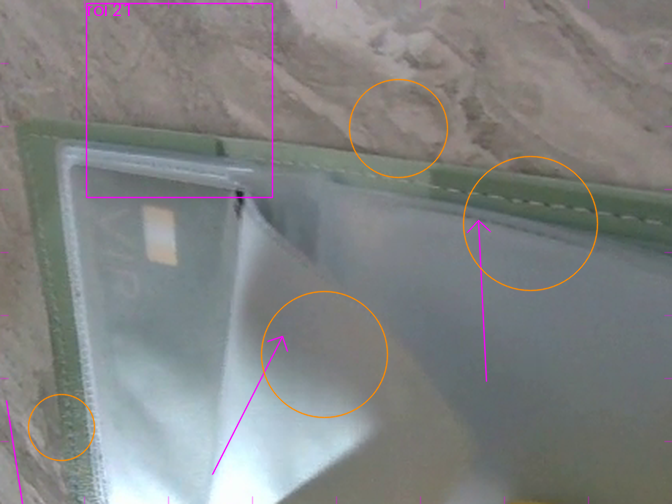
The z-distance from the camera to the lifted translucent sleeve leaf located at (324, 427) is 10.2 centimetres.
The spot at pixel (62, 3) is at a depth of 14.3 centimetres.
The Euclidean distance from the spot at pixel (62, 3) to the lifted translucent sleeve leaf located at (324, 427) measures 10.9 centimetres.
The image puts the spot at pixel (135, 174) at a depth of 12.1 centimetres.
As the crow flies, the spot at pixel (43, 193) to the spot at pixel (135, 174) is 4.7 centimetres.
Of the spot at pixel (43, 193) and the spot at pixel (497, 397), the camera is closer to the spot at pixel (497, 397).
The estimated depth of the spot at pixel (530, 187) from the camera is 8.6 centimetres.
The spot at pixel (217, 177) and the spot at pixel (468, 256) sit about 4.7 centimetres from each other.
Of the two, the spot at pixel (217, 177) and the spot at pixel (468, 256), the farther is the spot at pixel (217, 177).
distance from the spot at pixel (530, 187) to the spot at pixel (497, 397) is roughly 3.0 centimetres
